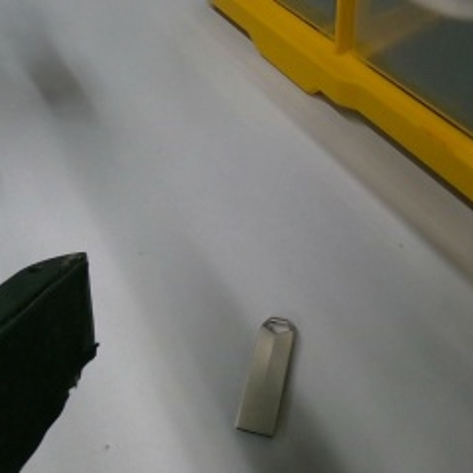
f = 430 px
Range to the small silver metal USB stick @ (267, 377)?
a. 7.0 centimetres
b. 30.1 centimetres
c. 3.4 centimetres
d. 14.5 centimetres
d
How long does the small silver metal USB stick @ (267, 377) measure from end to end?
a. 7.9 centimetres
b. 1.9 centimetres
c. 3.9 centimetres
c
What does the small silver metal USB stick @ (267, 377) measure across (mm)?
13 millimetres.
